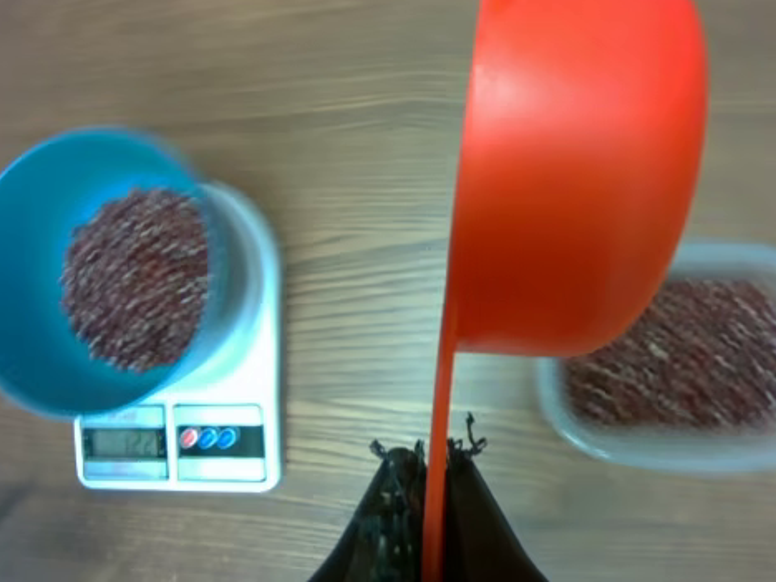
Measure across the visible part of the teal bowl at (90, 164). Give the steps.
Real size ≈ 16.3 cm
Edges: (33, 147), (140, 397)
Apparent size = √((140 - 33)² + (397 - 147)²) = 272 px
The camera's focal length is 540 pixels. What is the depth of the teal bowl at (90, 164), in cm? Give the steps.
Distance from the camera = focal length · real size / apparent size = 540 · 16.3 / 272 = 32.4 cm
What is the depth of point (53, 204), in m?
0.347
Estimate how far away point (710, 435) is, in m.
0.316
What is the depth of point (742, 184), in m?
0.361
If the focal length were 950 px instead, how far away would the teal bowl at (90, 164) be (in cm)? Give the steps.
Distance from the camera = focal length · real size / apparent size = 950 · 16.3 / 272 = 56.9 cm
